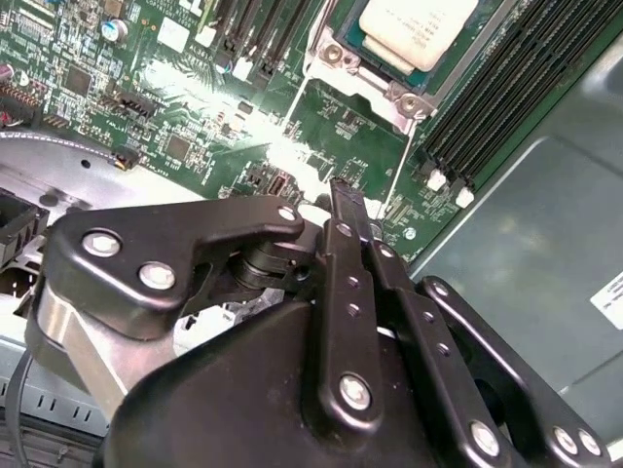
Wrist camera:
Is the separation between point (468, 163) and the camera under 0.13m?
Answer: no
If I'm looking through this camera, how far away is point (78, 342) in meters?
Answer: 0.071m
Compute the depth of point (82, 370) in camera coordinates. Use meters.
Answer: 0.071m
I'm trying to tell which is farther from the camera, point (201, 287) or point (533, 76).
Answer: point (533, 76)
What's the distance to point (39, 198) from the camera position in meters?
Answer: 0.246m
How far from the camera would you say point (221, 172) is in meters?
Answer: 0.225m
